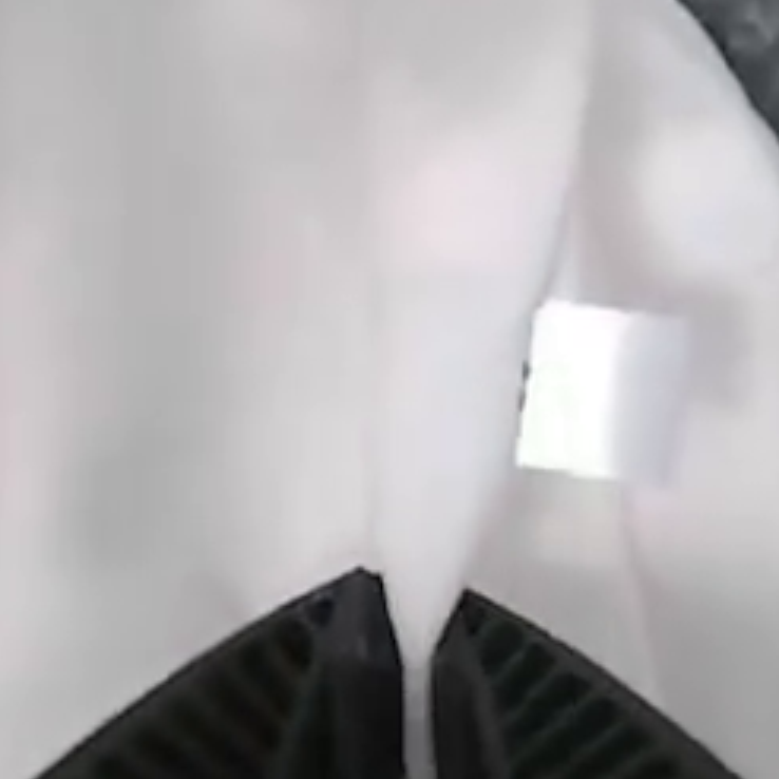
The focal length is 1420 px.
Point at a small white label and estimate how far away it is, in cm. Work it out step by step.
Location: (600, 391)
Opposite edges: (590, 480), (617, 308)
Apparent span = sqrt((617 - 590)**2 + (480 - 308)**2) = 174 px
Real span ~ 1.8 cm
Distance = focal length * real span / apparent span = 1420 * 1.8 / 174 = 14.7 cm
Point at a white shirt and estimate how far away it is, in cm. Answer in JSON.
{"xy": [30, 242], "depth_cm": 13.6}
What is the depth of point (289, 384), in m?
0.14
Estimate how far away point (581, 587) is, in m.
0.14
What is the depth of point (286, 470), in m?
0.14
